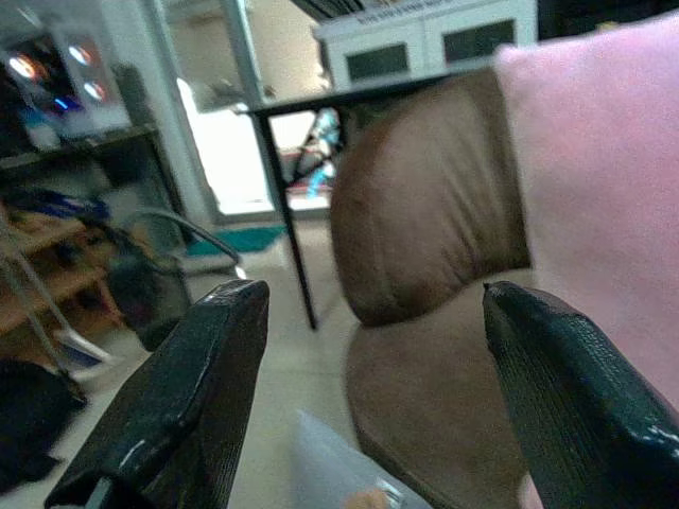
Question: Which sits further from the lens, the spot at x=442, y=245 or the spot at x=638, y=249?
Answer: The spot at x=442, y=245 is the more distant one.

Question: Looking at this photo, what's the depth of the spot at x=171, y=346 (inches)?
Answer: 2.8 in, roughly.

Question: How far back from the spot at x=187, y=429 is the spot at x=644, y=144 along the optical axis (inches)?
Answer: That's about 8.8 in.

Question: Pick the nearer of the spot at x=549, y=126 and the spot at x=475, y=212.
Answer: The spot at x=549, y=126 is closer to the camera.

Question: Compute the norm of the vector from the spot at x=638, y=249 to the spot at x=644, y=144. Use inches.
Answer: Around 2.7 in.

